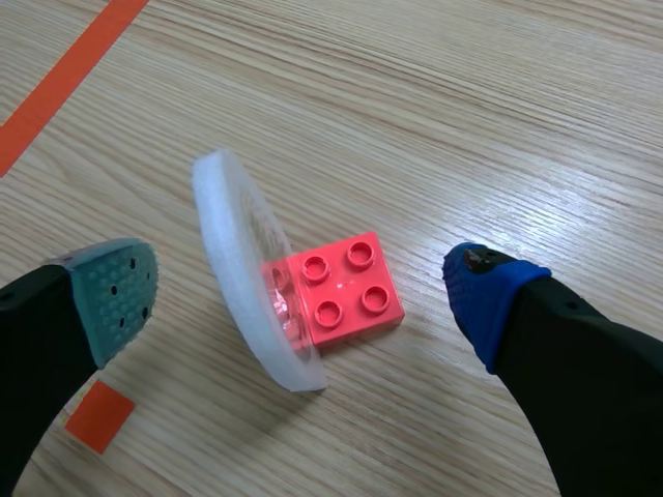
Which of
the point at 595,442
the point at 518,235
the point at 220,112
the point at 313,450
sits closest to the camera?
the point at 595,442

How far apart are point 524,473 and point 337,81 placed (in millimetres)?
180

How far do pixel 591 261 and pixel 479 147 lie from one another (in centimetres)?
6.6

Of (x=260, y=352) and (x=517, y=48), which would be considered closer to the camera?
(x=260, y=352)

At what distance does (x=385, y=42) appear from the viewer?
0.201m

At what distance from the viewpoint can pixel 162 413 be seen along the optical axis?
150 mm

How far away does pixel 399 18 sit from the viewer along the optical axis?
205 mm

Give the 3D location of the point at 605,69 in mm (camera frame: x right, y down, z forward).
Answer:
(126, -83, 188)

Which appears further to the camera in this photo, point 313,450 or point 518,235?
point 518,235

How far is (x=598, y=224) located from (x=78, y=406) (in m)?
0.217

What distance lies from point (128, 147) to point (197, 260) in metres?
0.069

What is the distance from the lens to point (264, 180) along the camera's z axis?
0.179 metres

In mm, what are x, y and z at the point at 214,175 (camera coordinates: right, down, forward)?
(-22, -13, 72)

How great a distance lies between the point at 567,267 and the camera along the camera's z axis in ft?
0.522

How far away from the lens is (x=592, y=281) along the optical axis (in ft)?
0.515

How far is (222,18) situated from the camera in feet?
0.698

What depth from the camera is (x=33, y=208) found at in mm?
182
